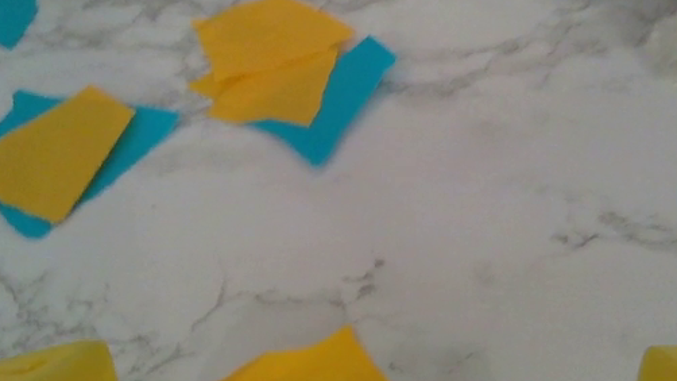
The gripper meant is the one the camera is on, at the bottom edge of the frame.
To bring the tool in line with the paper scraps @ (266, 60), nudge it left.
In the gripper's forward direction, the gap from the tips to the paper scraps @ (266, 60) measures 7 inches.
In the camera picture, the vertical way to aim at the paper scraps @ (266, 60) is up.
